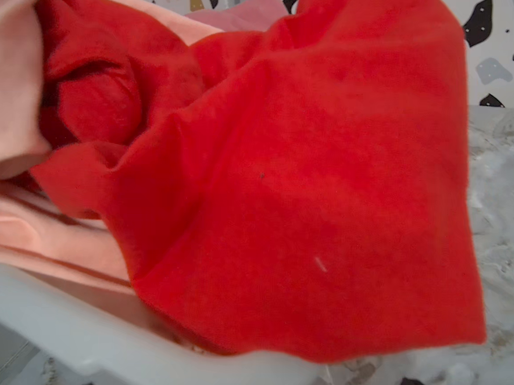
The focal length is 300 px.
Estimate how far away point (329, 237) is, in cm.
8.6
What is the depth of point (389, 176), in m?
0.090
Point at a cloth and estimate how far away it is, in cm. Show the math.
Pixel: (269, 171)
Endpoints: (31, 169), (467, 171)
Size in the image = √((467 - 31)² + (171 - 169)²) = 436 px
Actual size ≈ 15.0 cm
Depth = focal length · actual size / size in the image = 300 · 15.0 / 436 = 10.3 cm
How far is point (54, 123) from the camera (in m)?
0.116
